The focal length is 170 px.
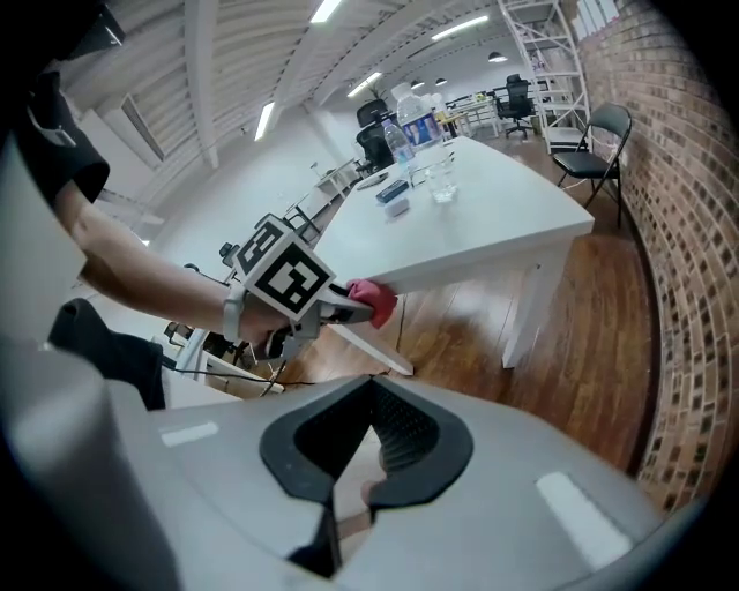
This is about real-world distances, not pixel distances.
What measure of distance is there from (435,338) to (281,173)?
15.995ft

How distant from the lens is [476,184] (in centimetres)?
30.3

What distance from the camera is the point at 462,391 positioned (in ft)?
2.297

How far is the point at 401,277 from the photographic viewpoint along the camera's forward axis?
274 millimetres

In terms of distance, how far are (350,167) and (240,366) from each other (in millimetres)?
5322

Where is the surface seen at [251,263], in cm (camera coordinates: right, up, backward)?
(-11.2, 2.5, -14.0)

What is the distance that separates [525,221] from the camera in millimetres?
189

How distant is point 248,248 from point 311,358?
1.406 meters

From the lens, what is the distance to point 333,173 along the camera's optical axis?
3996mm

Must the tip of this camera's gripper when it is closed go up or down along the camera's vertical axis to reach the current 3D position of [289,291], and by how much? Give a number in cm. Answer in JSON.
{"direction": "up", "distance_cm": 5.2}

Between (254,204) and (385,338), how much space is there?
4342 mm

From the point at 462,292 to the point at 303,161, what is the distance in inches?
194.91

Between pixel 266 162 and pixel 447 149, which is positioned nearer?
pixel 447 149

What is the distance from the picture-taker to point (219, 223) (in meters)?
3.030

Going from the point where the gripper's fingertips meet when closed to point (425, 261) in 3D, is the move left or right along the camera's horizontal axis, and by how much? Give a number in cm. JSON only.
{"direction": "right", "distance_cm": 8.3}

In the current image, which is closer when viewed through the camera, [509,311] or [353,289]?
[353,289]

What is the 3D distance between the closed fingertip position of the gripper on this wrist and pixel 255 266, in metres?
0.125

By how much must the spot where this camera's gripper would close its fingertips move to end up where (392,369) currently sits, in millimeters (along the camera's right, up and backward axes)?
(112, -408, -851)

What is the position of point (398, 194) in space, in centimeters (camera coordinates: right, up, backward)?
(7.2, 27.4, -46.0)

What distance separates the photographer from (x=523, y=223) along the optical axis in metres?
0.189

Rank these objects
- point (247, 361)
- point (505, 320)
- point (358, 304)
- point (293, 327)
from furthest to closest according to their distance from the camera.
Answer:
point (247, 361)
point (505, 320)
point (358, 304)
point (293, 327)

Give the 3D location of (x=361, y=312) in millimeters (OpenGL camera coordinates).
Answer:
(-17, -32, -257)

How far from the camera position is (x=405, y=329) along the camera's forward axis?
1.078 m

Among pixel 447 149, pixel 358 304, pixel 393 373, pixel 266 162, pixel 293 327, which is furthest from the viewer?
pixel 266 162

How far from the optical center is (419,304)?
3.739 feet

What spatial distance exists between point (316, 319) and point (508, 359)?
735 mm

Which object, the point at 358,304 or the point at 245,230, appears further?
the point at 245,230
